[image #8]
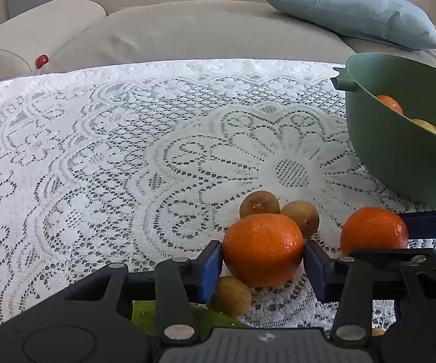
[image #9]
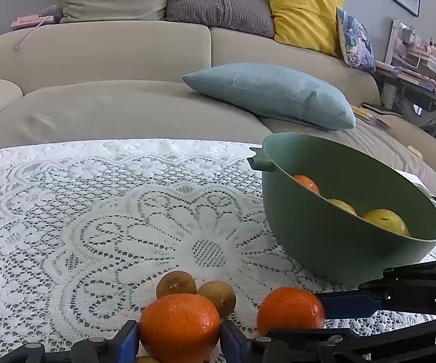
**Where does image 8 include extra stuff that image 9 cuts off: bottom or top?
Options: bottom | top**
bottom

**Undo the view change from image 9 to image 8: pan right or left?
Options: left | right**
right

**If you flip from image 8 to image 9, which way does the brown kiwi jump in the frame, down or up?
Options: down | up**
down

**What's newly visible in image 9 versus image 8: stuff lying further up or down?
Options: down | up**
up

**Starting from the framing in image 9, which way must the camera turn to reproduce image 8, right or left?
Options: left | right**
left

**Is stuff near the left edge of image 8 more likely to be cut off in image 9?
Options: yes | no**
yes

